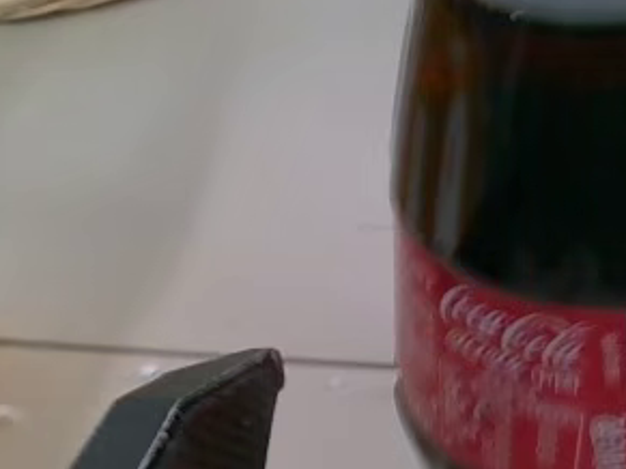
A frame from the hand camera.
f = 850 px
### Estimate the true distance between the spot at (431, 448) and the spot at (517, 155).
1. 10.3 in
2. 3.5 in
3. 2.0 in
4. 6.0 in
3. 2.0 in

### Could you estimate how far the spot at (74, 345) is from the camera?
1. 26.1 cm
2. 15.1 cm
1. 26.1 cm

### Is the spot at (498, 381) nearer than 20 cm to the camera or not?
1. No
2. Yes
2. Yes

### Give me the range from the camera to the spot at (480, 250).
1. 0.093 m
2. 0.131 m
1. 0.093 m

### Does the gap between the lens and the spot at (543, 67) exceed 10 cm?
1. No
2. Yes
1. No

